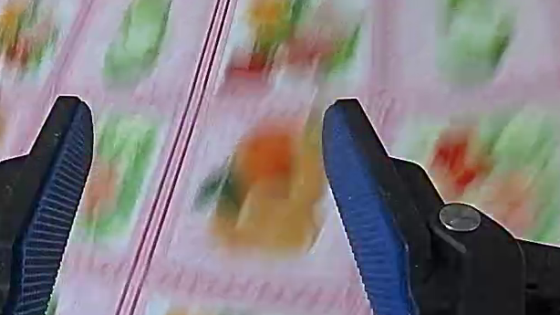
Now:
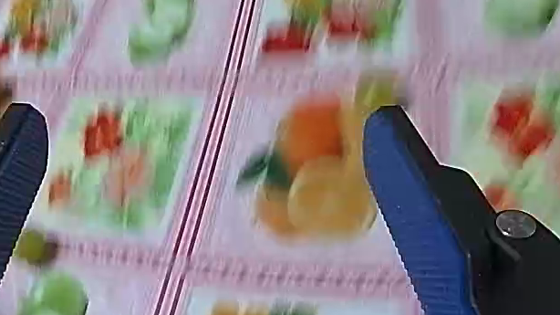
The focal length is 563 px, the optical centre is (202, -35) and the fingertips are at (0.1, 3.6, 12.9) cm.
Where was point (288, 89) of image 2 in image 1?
[247, 113]
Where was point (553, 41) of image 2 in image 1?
[500, 80]
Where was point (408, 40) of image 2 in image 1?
[362, 72]
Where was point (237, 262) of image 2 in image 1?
[190, 272]
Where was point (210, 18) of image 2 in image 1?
[180, 41]
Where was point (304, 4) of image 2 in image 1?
[267, 31]
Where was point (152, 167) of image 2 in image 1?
[120, 181]
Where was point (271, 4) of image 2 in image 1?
[237, 29]
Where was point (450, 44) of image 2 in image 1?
[401, 77]
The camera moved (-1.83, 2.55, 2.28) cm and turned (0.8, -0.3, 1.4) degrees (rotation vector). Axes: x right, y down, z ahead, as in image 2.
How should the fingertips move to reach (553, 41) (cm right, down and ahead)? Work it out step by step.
Match in image 1: (500, 80)
Lens distortion: too large to triangulate
Depth by eye: about 27.4 cm
Right of the camera: about 20.0 cm
Down from the camera: about 4.3 cm
From the fingertips = (right, down, depth) - fingertips = (20.0, 4.3, 27.4) - (0.1, 3.6, 12.9) = (19.9, 0.7, 14.5) cm
Is that point where the fingertips would close? no
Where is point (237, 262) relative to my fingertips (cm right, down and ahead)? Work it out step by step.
Match in image 1: (190, 272)
Lens distortion: too large to triangulate
Depth by eye: about 24.9 cm
Right of the camera: about 1.7 cm
Down from the camera: about 14.6 cm
From the fingertips = (right, down, depth) - fingertips = (1.7, 14.6, 24.9) - (0.1, 3.6, 12.9) = (1.6, 11.0, 12.0) cm
Is that point where the fingertips would close? no
